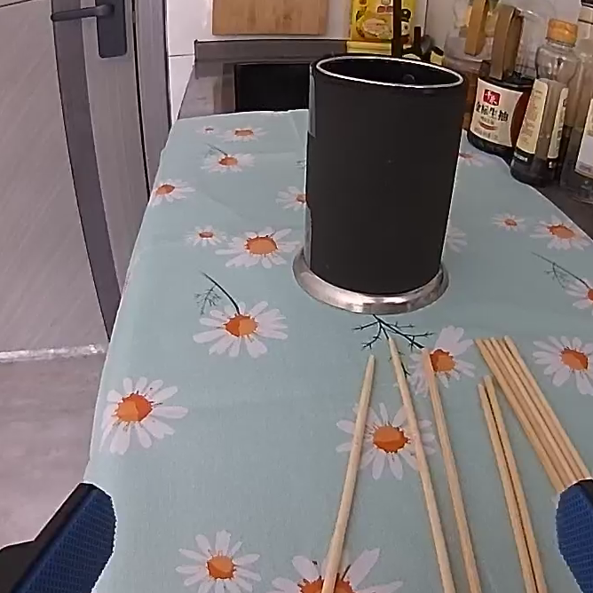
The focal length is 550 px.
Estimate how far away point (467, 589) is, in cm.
23.1
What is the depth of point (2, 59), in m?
1.002
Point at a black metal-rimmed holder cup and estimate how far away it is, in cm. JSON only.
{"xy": [384, 119], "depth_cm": 31.2}
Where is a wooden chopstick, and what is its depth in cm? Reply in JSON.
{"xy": [360, 420], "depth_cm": 31.0}
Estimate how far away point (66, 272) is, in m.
1.412
